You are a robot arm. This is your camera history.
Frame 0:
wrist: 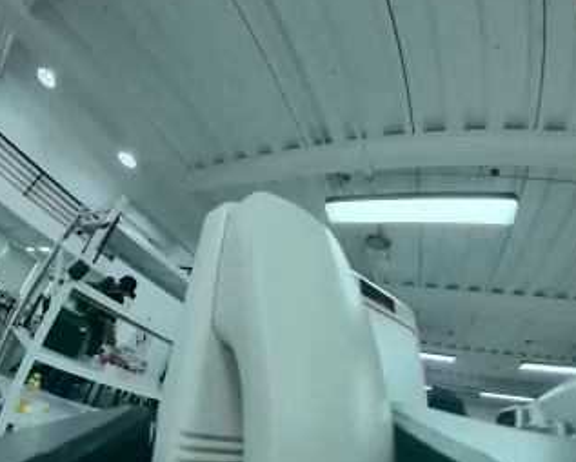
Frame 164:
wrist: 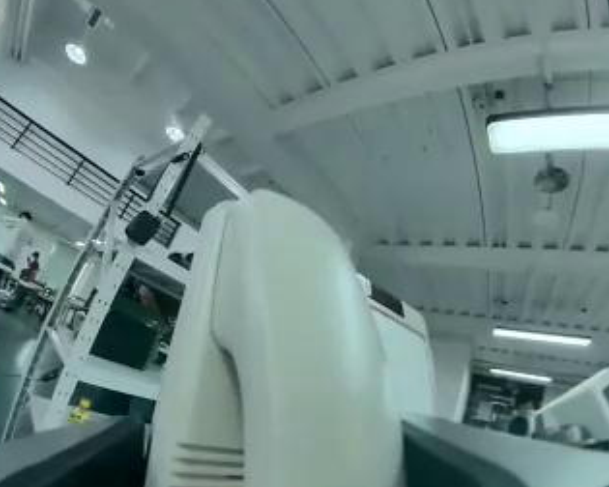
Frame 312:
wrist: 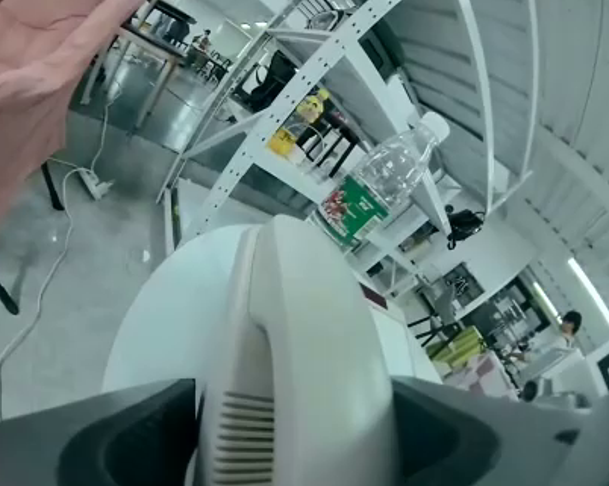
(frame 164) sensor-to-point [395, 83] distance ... 1.5 m
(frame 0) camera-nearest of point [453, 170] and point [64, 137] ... point [453, 170]
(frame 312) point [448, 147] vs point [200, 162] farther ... point [448, 147]
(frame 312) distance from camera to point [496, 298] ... 5.0 m
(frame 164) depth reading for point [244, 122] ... 1.9 m
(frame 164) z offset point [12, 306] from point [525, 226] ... 1.2 m
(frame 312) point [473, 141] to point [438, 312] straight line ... 1.5 m
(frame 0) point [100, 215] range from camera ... 1.4 m
